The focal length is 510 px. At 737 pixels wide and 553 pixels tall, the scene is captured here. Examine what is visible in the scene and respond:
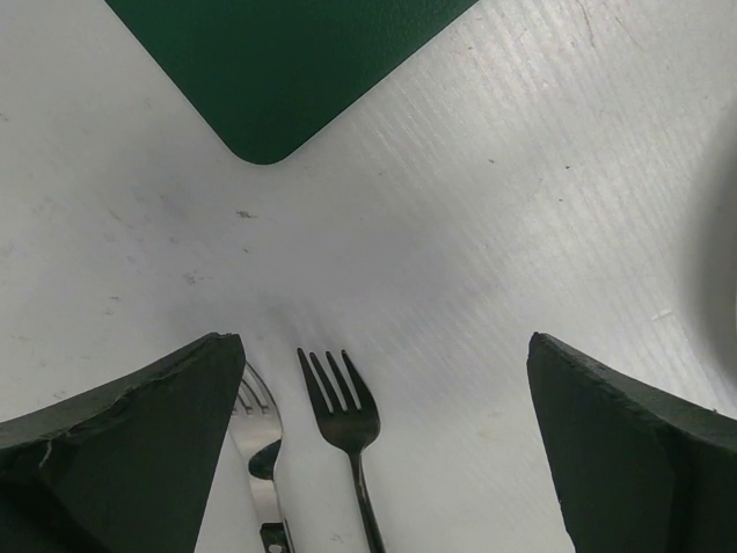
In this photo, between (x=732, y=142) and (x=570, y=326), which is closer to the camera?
(x=732, y=142)

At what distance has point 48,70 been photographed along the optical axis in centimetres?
17.0

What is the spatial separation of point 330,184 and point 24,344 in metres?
0.15

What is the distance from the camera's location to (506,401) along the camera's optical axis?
207mm

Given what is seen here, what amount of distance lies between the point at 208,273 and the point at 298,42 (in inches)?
3.51

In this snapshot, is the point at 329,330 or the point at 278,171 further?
the point at 329,330

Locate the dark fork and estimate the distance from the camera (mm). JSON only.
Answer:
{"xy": [342, 399], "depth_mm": 209}

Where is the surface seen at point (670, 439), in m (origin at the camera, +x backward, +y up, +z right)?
(-0.073, -0.025, 0.046)

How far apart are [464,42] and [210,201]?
10.2 centimetres

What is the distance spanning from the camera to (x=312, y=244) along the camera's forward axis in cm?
18.7

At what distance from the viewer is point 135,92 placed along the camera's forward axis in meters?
0.17

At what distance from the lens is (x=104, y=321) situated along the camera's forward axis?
205 millimetres

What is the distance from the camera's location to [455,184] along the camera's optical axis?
6.89 inches

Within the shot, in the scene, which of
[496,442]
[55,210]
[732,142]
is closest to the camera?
[732,142]

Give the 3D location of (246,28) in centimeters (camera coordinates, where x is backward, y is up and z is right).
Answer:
(-16.1, 7.8, -3.8)

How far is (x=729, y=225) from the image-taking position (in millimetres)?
173

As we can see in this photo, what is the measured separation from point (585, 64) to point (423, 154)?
58 mm

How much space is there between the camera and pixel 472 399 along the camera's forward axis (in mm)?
208
